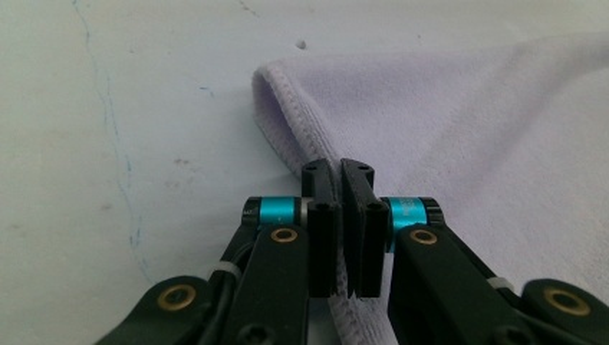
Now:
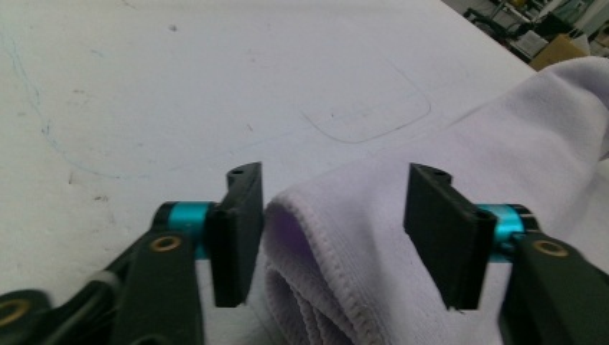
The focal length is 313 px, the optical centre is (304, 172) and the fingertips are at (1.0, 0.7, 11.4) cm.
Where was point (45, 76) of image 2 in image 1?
[141, 136]
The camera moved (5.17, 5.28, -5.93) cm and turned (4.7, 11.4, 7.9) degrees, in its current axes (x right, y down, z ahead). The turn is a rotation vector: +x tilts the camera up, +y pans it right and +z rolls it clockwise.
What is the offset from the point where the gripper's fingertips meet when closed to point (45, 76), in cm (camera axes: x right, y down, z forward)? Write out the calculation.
Same point in image 1: (141, 136)
Lens distortion: small
Corrected for the turn = (141, 136) rotated by (-4.7, -11.4, -7.9) degrees = (50, 189)
Disparity in y = 189 − 76 = 113 px
Pixels from centre = 189 − 172 = 17 px
Depth = (focal length × move down − pixels from centre × move ahead) ÷ disparity = (313 × 5.28 − 17 × (-5.93)) ÷ 113 = (1652.64 − (-100.81)) ÷ 113 = 1753.45 ÷ 113 = 15.5 cm
Right of the camera ≈ -13.0 cm
Down from the camera ≈ -4.8 cm
From the fingertips = (right, down, depth) − fingertips = (-13.0, -4.8, 15.5) − (1.0, 0.7, 11.4) = (-14.0, -5.5, 4.1) cm
Between the fingers? no
